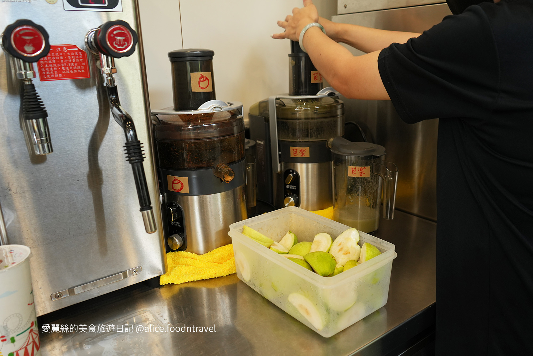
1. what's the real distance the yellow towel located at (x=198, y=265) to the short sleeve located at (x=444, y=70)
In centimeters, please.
62.7 cm
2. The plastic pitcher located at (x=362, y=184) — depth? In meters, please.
1.314 m
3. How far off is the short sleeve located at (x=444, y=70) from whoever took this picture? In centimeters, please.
89.7 cm
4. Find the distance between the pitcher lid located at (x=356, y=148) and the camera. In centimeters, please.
128.3 cm
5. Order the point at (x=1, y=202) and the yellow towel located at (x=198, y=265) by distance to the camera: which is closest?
The point at (x=1, y=202)
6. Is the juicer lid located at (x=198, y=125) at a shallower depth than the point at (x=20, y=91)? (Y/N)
N
